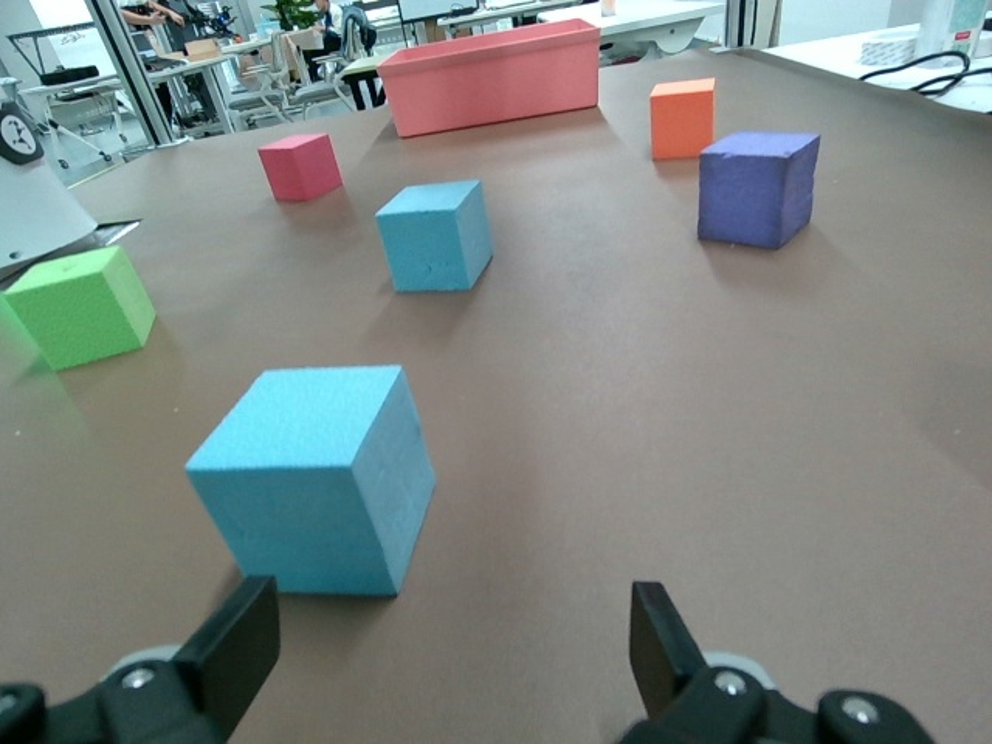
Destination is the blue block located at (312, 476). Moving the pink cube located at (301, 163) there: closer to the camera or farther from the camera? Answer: closer
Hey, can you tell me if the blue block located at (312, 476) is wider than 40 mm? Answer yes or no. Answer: yes
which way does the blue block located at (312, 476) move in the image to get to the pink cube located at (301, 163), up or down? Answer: up
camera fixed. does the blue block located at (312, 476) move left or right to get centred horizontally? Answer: right
